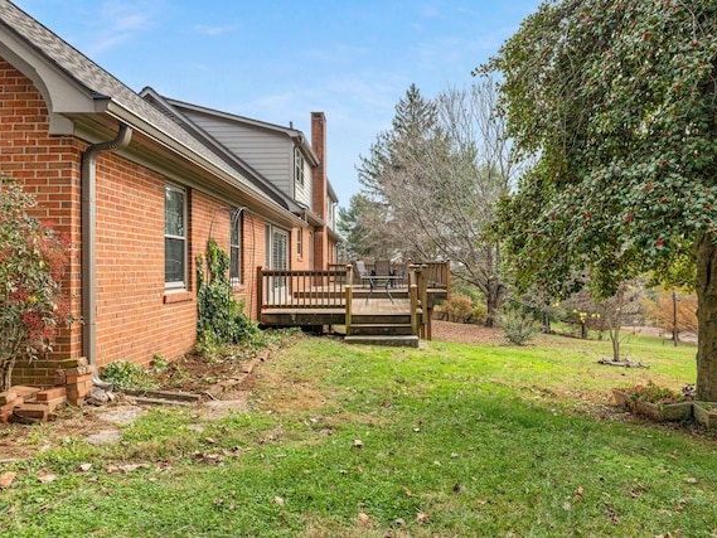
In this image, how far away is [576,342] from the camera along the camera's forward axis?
61.1 feet

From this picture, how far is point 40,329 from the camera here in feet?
13.6

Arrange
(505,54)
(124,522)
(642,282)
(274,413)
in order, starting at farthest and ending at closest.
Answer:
1. (642,282)
2. (505,54)
3. (274,413)
4. (124,522)

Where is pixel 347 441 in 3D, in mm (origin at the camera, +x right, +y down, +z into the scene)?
(-94, 1472, 4035)

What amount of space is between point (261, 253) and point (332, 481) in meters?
9.23

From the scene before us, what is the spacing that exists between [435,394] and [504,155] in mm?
15046

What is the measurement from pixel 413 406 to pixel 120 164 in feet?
14.1

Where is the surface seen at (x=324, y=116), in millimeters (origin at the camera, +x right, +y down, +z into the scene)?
(-1449, -6551, 20356)

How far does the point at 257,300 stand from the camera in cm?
1050

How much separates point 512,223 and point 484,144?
46.2 feet

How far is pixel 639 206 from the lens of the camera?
4271 millimetres

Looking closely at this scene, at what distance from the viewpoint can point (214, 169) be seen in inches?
276

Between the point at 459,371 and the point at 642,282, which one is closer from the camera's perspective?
the point at 459,371

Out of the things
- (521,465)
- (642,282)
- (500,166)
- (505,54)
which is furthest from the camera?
(500,166)

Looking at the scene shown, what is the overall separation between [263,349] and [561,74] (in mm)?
6158

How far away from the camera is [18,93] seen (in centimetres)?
459

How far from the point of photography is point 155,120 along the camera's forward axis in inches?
280

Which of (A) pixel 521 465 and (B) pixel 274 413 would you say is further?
(B) pixel 274 413

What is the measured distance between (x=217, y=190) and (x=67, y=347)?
457cm

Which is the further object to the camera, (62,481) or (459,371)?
(459,371)

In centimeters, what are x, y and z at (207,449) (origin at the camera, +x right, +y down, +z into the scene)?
(-118, 140, 372)

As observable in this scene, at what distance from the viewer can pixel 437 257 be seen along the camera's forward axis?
21974 millimetres

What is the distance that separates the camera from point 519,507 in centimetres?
298
